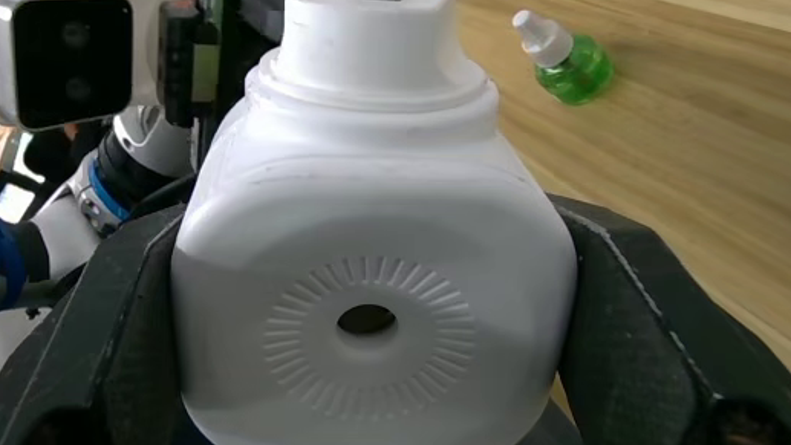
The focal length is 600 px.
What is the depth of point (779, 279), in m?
0.276
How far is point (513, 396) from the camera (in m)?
0.085
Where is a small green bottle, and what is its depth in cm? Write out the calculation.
Pixel: (576, 69)
Edge pixels: (536, 76), (578, 34)
Apparent size = sqrt((578 - 536)^2 + (76 - 34)^2) = 59 px
True size ≈ 3.8 cm
Distance = focal length * true size / apparent size = 600 * 3.8 / 59 = 38.6 cm
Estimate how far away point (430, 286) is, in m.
0.078
